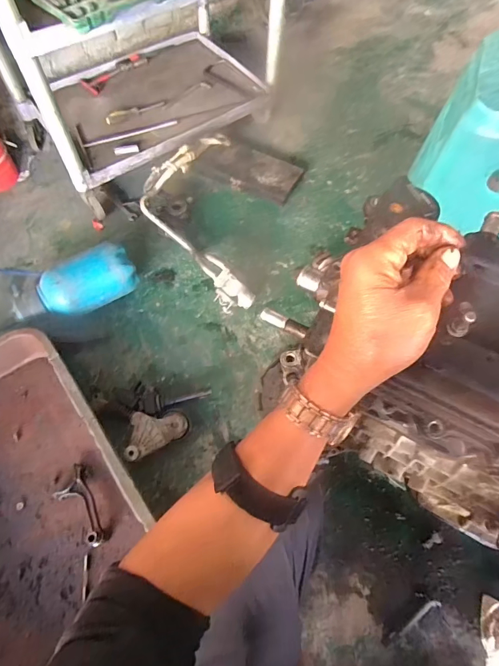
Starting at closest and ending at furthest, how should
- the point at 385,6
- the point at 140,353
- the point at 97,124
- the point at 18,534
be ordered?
the point at 18,534
the point at 140,353
the point at 97,124
the point at 385,6

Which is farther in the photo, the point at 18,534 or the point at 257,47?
the point at 257,47

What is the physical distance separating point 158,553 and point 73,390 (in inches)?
23.16

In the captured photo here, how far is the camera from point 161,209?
41.79 inches

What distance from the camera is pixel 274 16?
1024 mm

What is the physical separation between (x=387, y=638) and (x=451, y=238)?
28.91 inches

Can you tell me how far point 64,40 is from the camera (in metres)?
0.75

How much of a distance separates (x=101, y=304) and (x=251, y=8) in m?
1.24

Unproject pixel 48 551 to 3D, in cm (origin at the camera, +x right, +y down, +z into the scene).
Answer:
(-37.8, 41.1, 73.6)

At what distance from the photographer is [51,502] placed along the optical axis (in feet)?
2.52

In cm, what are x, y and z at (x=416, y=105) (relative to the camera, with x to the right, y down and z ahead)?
(57.2, -77.9, 134.1)

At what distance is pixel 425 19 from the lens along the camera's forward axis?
5.331 feet

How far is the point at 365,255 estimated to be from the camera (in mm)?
253

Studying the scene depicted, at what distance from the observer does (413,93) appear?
4.495 ft

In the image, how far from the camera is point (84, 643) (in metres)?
0.22

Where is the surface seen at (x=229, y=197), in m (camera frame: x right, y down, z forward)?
(-0.060, -0.400, 1.156)

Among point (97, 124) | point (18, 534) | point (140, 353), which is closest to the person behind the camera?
point (18, 534)

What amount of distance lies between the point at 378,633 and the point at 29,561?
2.112 ft

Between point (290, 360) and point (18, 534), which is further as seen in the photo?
point (18, 534)

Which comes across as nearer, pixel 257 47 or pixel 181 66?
pixel 181 66

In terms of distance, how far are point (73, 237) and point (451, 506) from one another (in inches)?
42.09

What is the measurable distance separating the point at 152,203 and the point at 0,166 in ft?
1.48

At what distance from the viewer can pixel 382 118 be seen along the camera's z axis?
134.0cm
